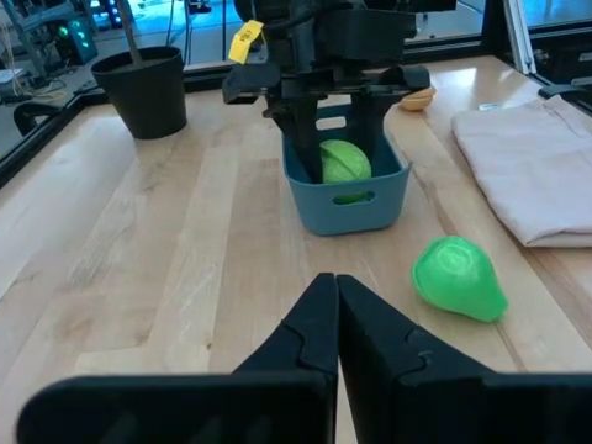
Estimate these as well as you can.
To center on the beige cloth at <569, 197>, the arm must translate right.
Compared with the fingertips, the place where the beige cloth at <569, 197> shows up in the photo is higher.
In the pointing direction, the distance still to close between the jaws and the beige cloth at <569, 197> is 22 cm.
